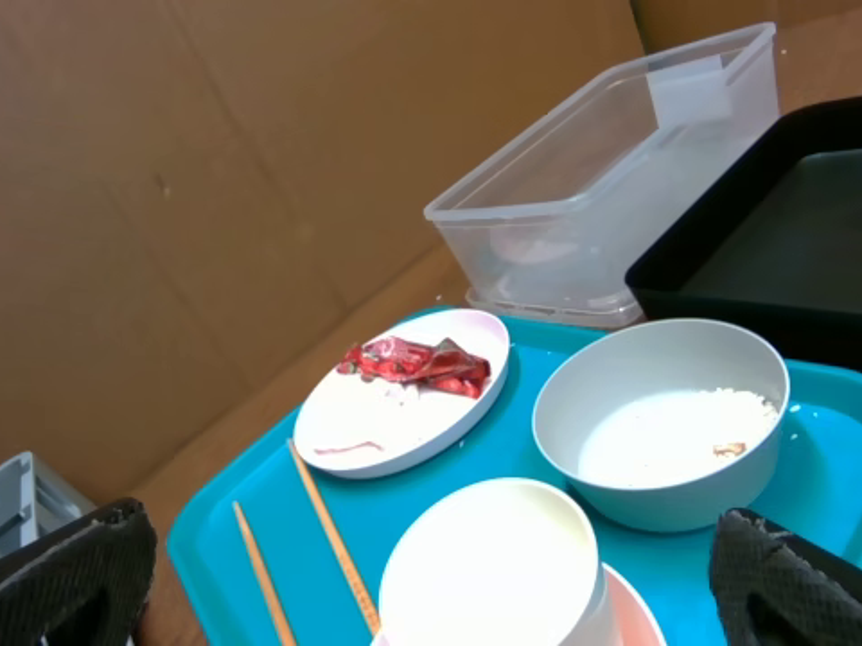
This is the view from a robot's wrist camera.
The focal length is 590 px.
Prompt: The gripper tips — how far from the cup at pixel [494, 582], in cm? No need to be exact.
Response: approx 12 cm

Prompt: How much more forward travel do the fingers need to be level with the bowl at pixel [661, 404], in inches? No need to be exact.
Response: Estimated 8 in.

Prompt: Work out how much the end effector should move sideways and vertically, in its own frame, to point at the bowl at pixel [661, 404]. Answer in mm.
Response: In gripper coordinates, pointing the fingers straight at the bowl at pixel [661, 404] calls for a shift of 128 mm to the right and 112 mm down.

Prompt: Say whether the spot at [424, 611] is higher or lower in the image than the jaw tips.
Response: In the image, the spot at [424, 611] appears lower than the jaw tips.

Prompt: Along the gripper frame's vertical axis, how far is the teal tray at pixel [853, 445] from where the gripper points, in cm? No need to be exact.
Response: The gripper's vertical error to the teal tray at pixel [853, 445], expressed in its own frame, is 9 cm down.

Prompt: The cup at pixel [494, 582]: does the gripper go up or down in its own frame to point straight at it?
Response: To aim directly at the cup at pixel [494, 582], the end effector must shift, in its own frame, down.

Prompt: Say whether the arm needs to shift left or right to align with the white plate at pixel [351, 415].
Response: Left, judging by the image.

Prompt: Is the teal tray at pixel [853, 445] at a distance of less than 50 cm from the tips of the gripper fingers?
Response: Yes.

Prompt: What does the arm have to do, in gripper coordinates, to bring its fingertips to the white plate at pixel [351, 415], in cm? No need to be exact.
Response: Move the gripper 7 cm to the left, 20 cm down and 32 cm forward.

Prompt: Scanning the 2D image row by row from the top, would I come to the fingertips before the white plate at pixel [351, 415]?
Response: No.

